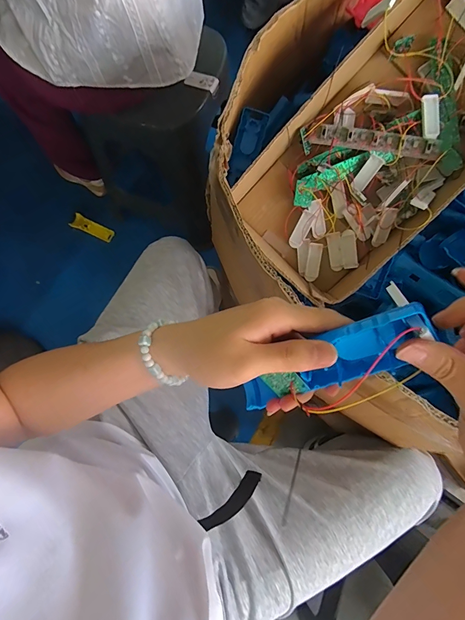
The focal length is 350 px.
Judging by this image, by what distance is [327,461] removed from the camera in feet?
1.77

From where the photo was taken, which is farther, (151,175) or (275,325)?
(151,175)

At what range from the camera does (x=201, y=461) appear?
48.3 cm

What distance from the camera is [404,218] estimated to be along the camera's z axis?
485 millimetres

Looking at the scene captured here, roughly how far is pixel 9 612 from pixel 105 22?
688 millimetres

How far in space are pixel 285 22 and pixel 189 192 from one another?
69.0cm

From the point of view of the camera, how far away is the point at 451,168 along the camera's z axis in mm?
472

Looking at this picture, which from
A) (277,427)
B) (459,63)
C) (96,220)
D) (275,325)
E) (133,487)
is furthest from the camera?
(96,220)

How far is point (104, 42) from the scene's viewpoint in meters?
0.56

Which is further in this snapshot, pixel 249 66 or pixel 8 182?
pixel 8 182

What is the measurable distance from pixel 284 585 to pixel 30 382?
0.39m

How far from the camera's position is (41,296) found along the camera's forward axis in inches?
48.00

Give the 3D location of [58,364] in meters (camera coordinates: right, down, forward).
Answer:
(-0.163, 0.051, 0.329)

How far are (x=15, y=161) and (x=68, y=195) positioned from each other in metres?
0.20

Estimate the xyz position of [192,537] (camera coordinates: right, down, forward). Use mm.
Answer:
(-41, 233, 359)

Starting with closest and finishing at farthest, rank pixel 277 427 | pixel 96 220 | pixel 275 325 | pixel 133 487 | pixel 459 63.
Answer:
pixel 275 325 < pixel 133 487 < pixel 459 63 < pixel 277 427 < pixel 96 220

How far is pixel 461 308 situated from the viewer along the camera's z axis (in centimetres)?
21.2

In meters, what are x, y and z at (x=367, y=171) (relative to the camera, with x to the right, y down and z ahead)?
(0.184, -0.188, 0.478)

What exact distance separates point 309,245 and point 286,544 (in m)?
0.41

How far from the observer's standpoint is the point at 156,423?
48.4cm

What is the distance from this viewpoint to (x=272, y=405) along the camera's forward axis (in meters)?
0.28

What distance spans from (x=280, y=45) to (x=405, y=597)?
24.11 inches

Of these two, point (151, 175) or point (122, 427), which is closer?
point (122, 427)
